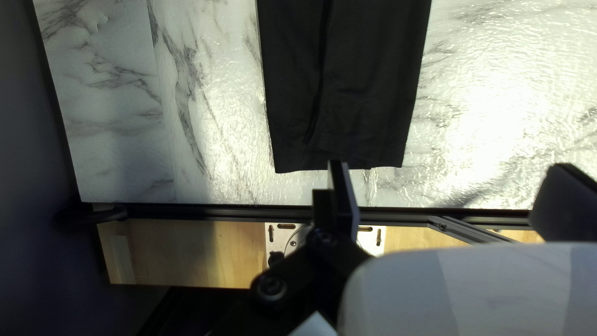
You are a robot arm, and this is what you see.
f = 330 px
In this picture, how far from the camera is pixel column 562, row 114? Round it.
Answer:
That's 44 cm.
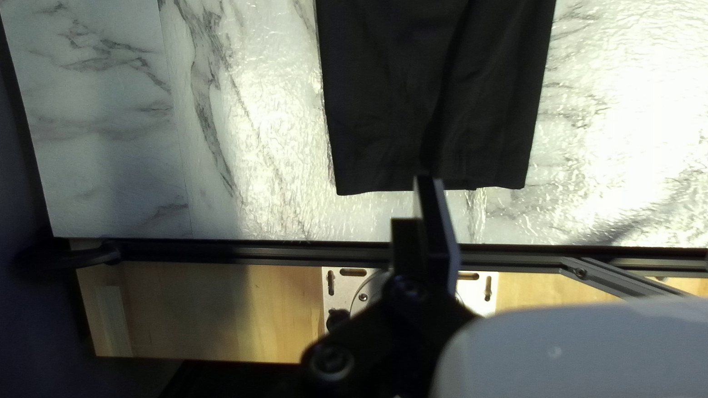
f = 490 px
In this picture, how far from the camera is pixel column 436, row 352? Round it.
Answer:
That's 9 cm.
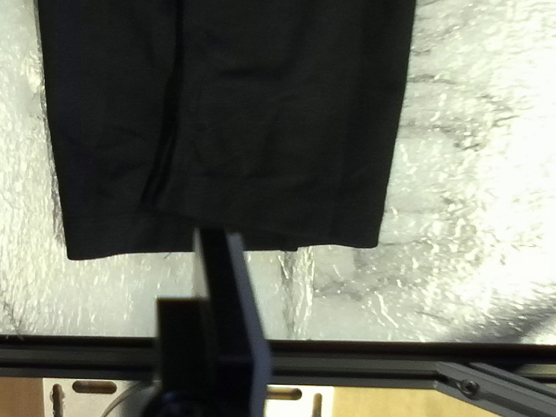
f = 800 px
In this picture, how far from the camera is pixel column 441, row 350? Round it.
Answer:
That's 53 cm.
